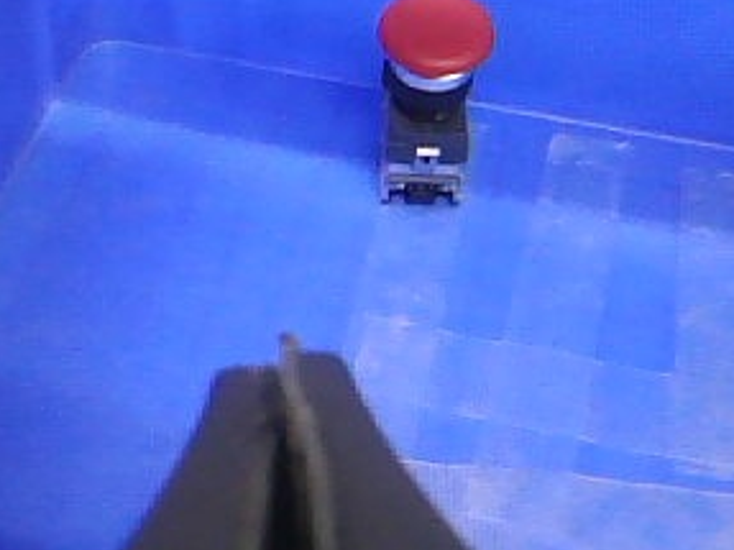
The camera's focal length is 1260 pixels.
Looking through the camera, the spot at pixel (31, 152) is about 47.3 centimeters away.
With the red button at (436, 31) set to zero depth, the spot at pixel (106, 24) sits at 8.9 centimeters.
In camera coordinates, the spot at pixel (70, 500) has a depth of 39.4 centimeters.
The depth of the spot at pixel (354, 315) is 44.3 centimeters.
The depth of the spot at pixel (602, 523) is 40.3 centimeters.
